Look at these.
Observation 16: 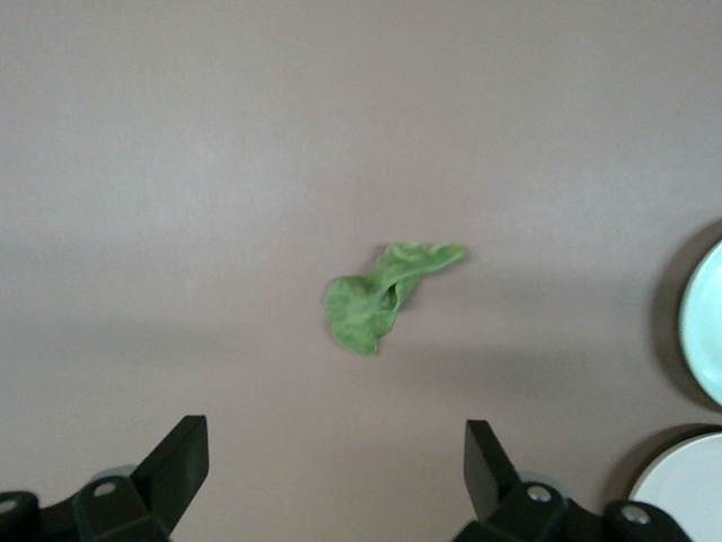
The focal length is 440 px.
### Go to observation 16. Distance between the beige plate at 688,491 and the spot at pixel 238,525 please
0.446 m.

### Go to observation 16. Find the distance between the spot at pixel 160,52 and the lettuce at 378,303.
0.298 m.

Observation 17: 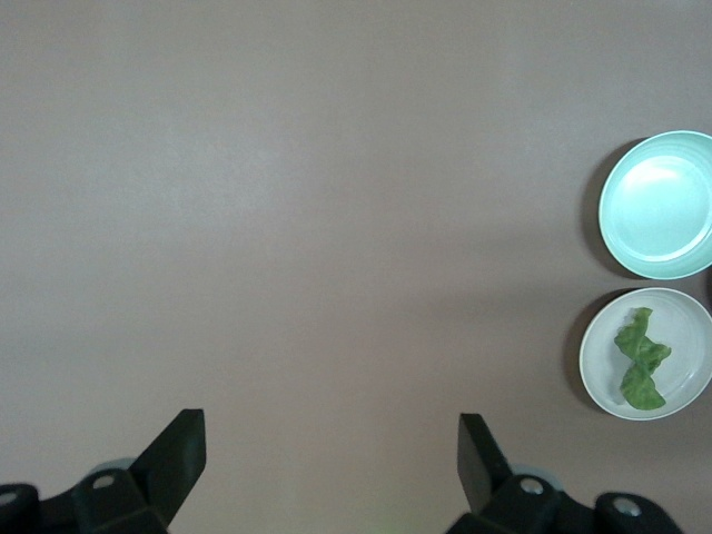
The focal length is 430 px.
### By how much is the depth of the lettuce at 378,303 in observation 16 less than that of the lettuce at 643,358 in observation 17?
0.208 m.

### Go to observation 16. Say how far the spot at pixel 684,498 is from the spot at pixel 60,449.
0.615 m.

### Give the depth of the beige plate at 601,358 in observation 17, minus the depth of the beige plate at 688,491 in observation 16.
0.202 m.

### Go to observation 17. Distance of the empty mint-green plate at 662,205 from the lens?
0.590 m.

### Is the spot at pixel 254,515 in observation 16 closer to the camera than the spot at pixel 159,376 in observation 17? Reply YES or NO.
YES.

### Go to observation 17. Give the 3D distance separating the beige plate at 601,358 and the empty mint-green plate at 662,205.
0.232 m.

